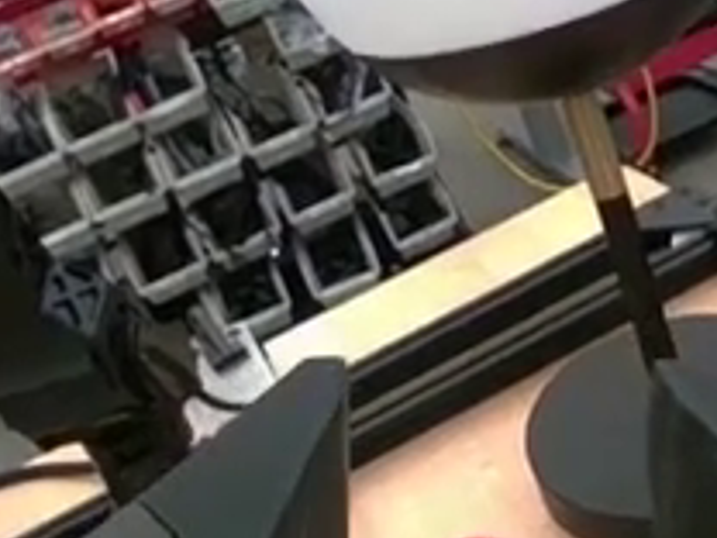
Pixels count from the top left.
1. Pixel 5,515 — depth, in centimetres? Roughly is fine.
72 centimetres
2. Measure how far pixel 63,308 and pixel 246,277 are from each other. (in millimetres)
1759 millimetres
